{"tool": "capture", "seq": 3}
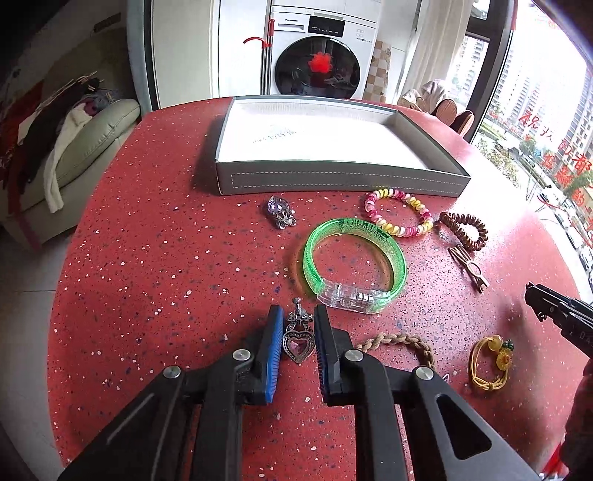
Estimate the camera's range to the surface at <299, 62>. 918 mm
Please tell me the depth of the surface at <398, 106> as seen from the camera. 467 mm
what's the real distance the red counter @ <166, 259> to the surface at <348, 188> 171 mm
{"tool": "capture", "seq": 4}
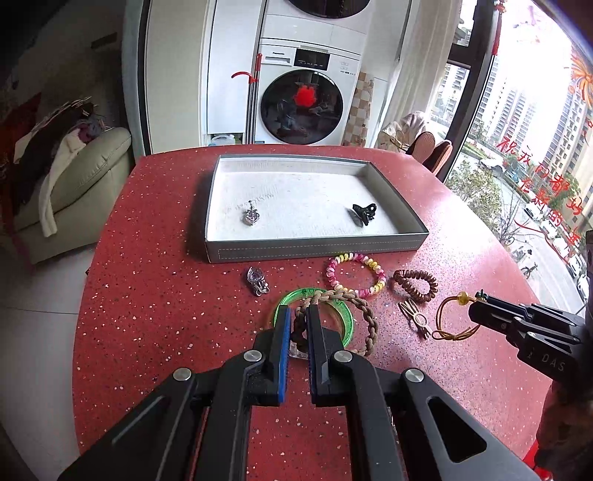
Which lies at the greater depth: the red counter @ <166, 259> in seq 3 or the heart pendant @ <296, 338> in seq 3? The red counter
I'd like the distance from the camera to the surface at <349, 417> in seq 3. 102 mm
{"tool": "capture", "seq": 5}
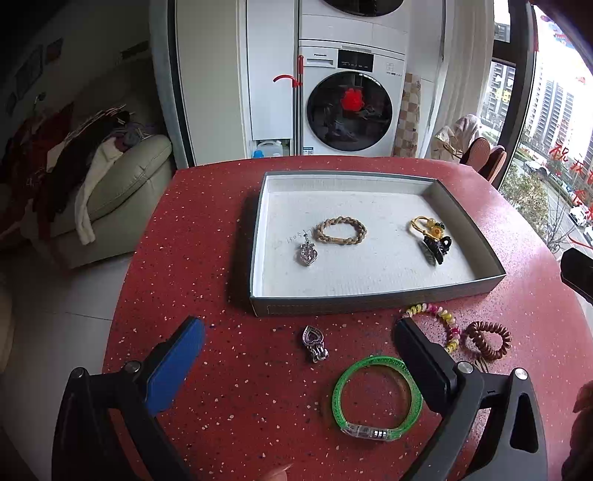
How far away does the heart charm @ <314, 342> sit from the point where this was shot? 183 mm
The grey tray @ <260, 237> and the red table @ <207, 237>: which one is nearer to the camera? The grey tray
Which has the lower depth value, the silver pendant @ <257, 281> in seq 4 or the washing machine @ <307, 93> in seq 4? The silver pendant
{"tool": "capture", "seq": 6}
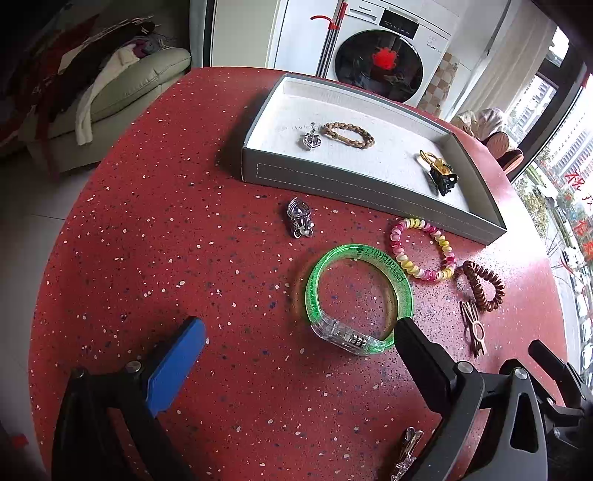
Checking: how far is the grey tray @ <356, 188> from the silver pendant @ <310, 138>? 85 mm
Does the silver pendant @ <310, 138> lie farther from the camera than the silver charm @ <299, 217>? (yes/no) Yes
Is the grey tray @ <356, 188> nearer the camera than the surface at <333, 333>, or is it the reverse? The surface at <333, 333>
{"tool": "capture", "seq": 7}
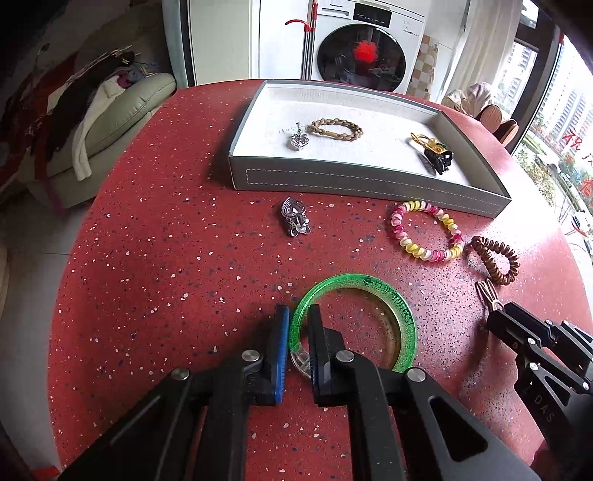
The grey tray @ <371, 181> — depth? 169 mm
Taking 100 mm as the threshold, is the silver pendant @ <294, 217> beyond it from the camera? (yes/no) Yes
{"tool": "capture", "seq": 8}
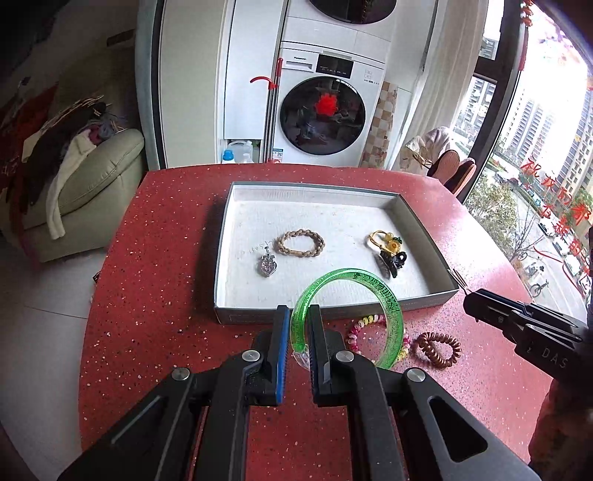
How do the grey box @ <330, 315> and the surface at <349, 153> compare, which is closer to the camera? The grey box @ <330, 315>
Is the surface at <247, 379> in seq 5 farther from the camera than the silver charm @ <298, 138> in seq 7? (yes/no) No
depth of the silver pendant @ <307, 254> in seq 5 245 mm
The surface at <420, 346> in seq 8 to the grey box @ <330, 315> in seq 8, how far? 113 mm
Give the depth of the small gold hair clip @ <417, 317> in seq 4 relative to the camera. 230 mm
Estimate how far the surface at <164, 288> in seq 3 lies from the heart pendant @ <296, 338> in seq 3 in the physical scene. 97 mm
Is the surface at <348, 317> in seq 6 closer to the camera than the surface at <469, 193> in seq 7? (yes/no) Yes
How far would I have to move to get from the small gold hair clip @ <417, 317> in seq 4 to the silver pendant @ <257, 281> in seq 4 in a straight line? 183 mm
